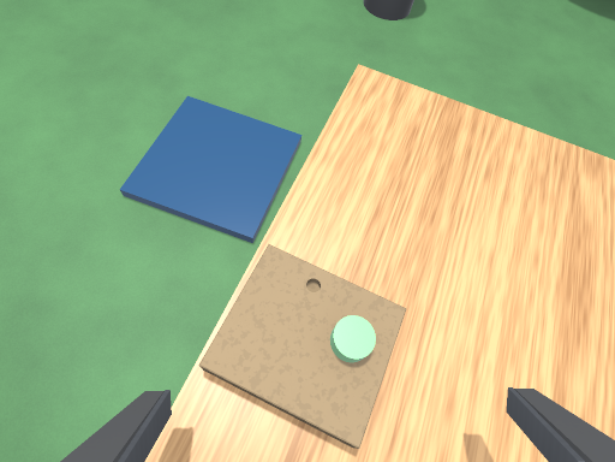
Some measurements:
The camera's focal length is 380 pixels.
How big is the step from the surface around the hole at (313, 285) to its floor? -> 0.004 meters
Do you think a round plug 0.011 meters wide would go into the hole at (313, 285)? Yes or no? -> no
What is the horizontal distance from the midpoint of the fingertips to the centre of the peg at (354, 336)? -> 0.028 meters
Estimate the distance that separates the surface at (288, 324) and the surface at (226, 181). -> 0.088 meters
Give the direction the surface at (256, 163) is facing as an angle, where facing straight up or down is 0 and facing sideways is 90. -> 0°
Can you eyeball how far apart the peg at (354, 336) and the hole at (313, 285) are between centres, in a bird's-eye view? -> 0.029 meters
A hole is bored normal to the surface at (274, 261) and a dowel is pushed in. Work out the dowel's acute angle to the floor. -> 90°
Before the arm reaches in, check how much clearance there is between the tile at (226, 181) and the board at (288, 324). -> 0.011 meters
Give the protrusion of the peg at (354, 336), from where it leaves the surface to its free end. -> 0.009 meters
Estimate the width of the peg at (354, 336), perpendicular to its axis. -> 0.018 meters
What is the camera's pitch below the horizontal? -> 62°
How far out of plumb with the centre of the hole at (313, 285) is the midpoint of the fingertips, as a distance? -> 0.051 meters
